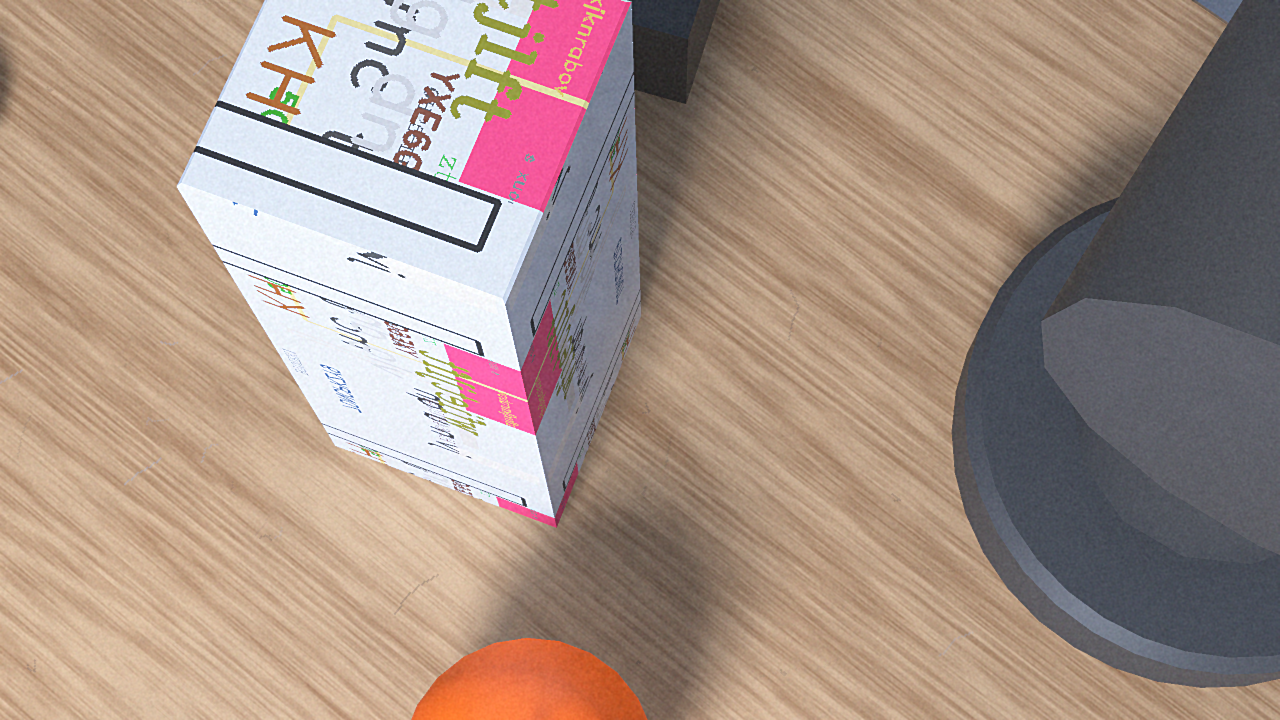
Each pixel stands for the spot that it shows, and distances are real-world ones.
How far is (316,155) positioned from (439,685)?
184 mm

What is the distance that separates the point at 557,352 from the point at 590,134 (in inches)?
2.96

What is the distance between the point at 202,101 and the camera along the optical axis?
0.644 meters

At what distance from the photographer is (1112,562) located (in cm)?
56.5

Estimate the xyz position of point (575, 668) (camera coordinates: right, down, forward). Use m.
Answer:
(-0.017, 0.081, 0.541)

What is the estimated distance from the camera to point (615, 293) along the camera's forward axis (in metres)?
0.550

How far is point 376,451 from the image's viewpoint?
59.6cm

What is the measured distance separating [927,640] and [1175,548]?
76mm

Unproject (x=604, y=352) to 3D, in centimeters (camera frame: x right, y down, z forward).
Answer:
(-1.0, -0.2, 57.1)

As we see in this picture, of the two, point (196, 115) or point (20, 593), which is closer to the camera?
point (20, 593)

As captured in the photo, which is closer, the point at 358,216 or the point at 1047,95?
the point at 358,216

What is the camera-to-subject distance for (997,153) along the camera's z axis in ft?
2.089

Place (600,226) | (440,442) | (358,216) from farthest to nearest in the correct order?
(440,442)
(600,226)
(358,216)

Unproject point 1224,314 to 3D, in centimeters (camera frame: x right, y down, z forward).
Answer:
(10.7, -0.8, 38.0)

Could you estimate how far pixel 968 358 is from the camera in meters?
0.597

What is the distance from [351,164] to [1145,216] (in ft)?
0.516

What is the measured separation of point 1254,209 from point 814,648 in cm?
24.2

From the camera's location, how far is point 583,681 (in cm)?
53.8

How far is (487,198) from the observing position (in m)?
0.409

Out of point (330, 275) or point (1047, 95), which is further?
point (1047, 95)

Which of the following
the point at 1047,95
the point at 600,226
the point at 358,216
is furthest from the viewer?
the point at 1047,95

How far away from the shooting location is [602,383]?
1.935 feet

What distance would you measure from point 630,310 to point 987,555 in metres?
0.124
